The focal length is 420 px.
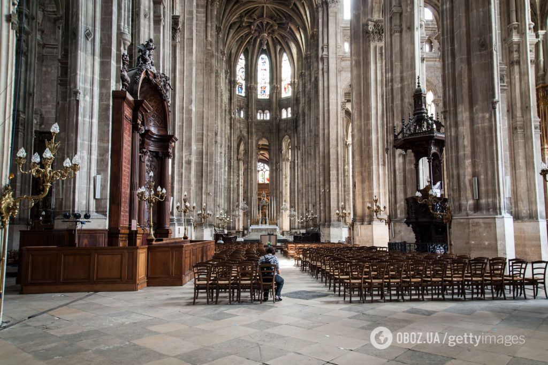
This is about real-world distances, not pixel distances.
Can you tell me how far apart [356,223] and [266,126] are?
36604 millimetres

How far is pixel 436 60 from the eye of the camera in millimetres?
35562

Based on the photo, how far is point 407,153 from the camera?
21.7 m

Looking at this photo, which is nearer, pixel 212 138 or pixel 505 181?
pixel 505 181

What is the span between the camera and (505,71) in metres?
21.1

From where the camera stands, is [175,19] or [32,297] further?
[175,19]

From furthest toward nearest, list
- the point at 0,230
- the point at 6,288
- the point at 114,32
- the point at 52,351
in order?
the point at 114,32
the point at 6,288
the point at 0,230
the point at 52,351

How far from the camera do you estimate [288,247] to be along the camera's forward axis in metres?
26.5

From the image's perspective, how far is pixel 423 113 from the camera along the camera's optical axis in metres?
18.7

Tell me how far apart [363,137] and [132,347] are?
25635 millimetres

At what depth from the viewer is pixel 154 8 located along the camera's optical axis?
20.3 m

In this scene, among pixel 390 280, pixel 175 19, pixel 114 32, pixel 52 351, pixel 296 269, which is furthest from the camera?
pixel 175 19

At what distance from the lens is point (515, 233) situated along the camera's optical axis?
65.9ft

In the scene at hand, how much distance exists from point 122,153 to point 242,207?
46.8 meters

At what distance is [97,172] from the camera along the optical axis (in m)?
11.9

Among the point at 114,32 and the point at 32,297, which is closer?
the point at 32,297

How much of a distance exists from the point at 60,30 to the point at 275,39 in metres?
43.0

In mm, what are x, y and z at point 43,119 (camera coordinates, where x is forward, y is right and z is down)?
(24328, -13484, -3665)

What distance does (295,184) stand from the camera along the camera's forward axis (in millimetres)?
59156

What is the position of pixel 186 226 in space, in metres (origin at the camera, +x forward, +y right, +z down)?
(24.47, -5.15, 2.61)

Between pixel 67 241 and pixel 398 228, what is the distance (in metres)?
15.9

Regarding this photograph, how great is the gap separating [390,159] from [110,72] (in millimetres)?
15457

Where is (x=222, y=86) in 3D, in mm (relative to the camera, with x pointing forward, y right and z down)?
(49031, -6092, -11362)
